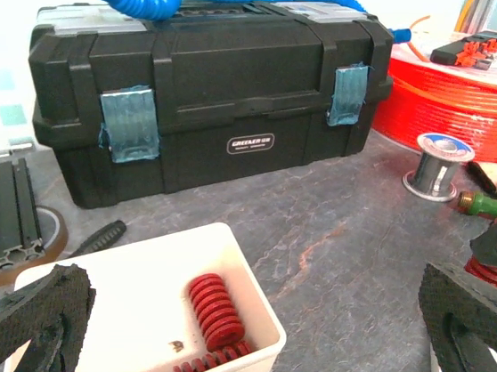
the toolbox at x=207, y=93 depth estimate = 356 millimetres.
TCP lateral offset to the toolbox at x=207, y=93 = 55 millimetres to the left.
